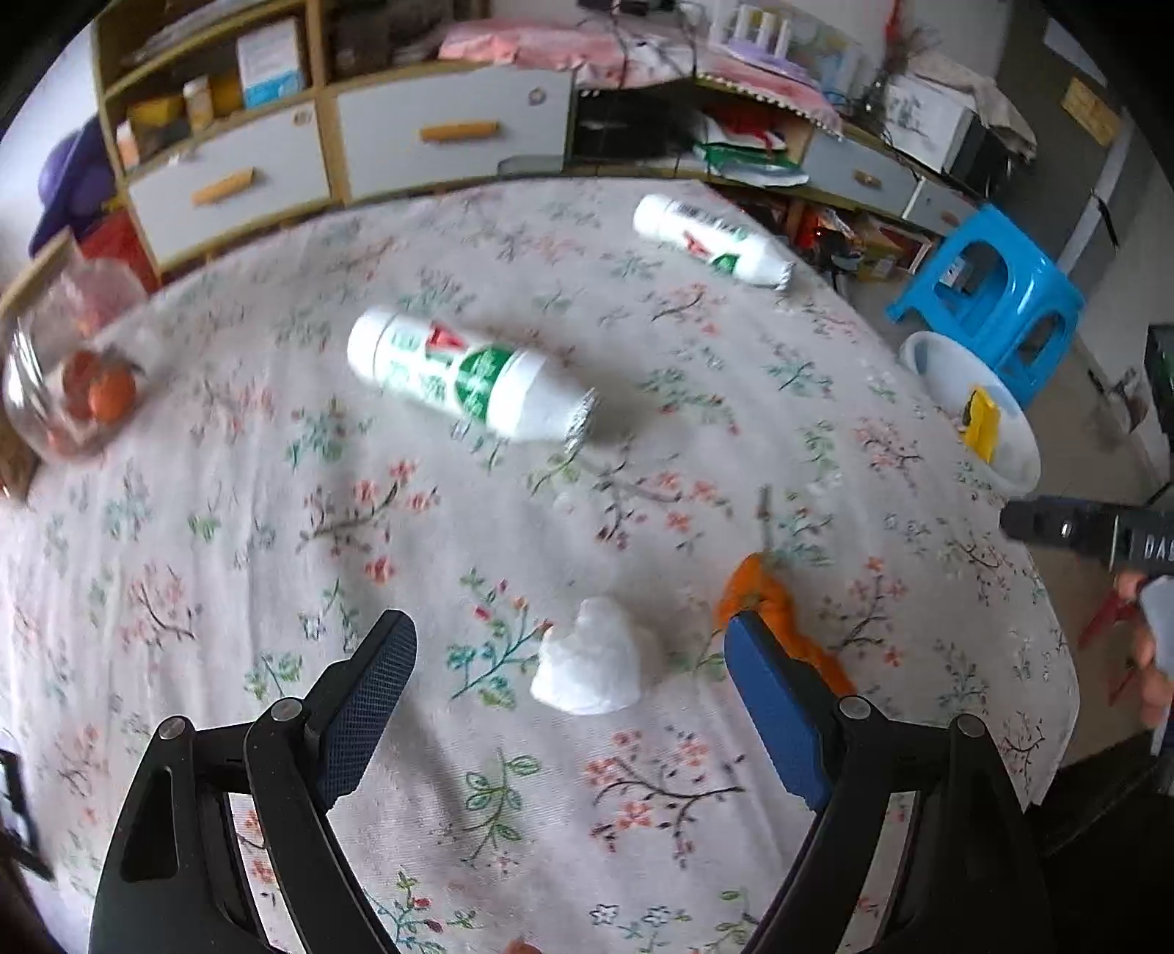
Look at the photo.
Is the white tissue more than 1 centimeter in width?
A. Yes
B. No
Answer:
A. Yes
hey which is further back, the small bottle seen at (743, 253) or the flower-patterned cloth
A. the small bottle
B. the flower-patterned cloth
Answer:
A. the small bottle
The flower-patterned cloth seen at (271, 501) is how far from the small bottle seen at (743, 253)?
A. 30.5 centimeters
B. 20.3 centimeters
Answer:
A. 30.5 centimeters
